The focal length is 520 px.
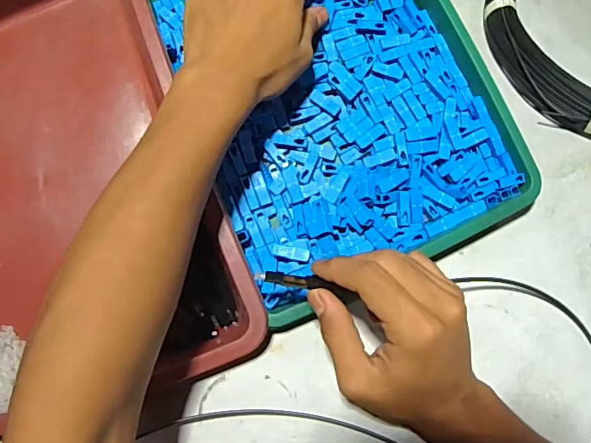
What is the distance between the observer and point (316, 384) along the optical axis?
35.4 centimetres

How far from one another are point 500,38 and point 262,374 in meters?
0.36

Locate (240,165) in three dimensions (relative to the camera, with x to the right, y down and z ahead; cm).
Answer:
(-4.0, -4.1, 37.7)

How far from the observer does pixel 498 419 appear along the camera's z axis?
278mm

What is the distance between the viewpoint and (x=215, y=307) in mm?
371

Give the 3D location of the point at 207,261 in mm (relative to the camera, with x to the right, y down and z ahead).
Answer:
(-62, 30, 369)

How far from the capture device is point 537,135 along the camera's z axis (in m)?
0.42

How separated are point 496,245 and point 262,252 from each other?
0.18 metres

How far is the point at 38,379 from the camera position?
0.688 feet

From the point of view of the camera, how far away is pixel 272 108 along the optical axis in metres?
0.39

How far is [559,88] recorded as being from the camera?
400 mm

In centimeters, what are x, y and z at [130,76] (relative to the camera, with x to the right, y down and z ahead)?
(-13.7, -11.3, 39.7)

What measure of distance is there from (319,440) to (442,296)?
142 mm

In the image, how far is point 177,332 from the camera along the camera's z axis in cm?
35.8

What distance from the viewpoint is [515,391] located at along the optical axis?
333mm
